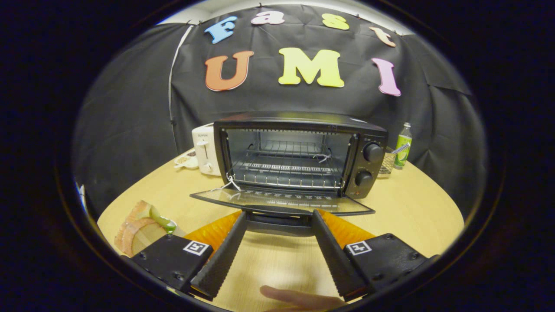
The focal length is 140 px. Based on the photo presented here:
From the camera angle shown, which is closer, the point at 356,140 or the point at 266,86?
the point at 356,140

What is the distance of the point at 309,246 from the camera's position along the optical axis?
18.5cm

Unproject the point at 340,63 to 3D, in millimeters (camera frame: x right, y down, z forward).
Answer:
(313, -595, 523)

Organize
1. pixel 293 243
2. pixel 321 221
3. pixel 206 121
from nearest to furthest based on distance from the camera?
pixel 321 221, pixel 293 243, pixel 206 121

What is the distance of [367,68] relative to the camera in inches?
19.48

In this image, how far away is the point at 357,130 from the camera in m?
0.200

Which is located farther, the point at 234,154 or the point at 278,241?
the point at 234,154

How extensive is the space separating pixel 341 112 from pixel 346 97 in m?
0.098

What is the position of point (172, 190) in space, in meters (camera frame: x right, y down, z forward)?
(-0.315, 0.096, 0.315)

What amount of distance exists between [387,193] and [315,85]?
609 mm

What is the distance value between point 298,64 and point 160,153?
38.96 inches

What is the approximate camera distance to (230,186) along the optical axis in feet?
1.006

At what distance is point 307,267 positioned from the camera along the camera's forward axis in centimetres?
14.6

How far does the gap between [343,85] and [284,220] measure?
2.397ft

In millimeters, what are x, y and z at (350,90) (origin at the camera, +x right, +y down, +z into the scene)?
(351, -410, 564)

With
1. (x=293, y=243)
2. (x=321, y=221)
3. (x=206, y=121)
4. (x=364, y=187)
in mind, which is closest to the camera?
(x=321, y=221)

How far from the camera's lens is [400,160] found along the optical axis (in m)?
0.403

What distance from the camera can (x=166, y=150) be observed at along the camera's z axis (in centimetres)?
67.5

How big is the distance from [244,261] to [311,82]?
30.64 inches

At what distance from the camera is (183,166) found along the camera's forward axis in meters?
0.463

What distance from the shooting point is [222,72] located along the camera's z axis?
58.1 cm

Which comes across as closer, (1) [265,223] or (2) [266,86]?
(1) [265,223]

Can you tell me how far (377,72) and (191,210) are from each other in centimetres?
103.9
